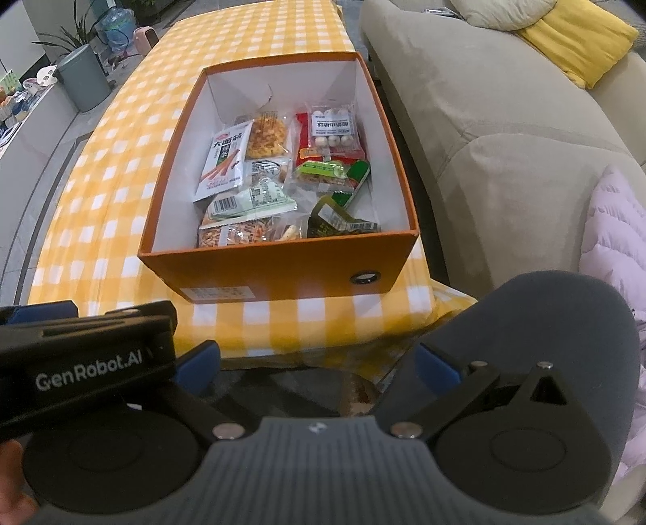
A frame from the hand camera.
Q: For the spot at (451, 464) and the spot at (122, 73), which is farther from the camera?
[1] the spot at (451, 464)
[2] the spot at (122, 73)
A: [2] the spot at (122, 73)
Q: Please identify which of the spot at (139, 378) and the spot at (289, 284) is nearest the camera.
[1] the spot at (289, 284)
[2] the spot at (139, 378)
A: [2] the spot at (139, 378)
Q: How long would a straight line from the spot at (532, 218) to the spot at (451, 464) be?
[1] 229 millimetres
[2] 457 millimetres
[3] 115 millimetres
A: [2] 457 millimetres
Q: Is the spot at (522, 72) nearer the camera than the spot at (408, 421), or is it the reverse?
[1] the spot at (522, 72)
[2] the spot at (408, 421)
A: [2] the spot at (408, 421)
